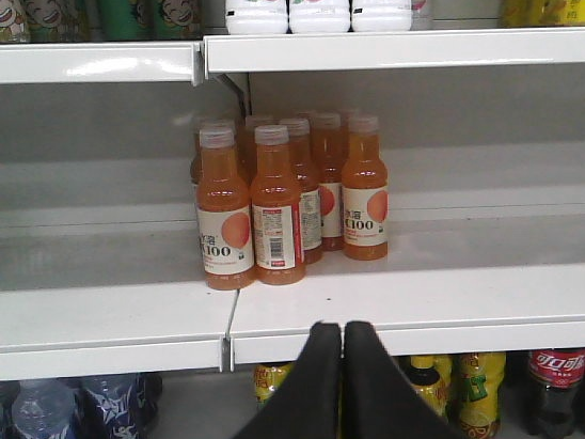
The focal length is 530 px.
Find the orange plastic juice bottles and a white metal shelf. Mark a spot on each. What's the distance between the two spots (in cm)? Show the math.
Orange plastic juice bottles: at (226, 214), depth ≈ 63.0 cm
White metal shelf: at (480, 311), depth ≈ 60.5 cm
Offset in the image plane ≈ 31.6 cm
Depth offset = 63.0 − 60.5 = 2.5 cm
Distance = √(offset in the image plane² + depth offset²) = √(31.6² + 2.5²) = 31.7 cm
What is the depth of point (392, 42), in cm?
46.4
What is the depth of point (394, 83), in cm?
82.6
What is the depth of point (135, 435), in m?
0.784
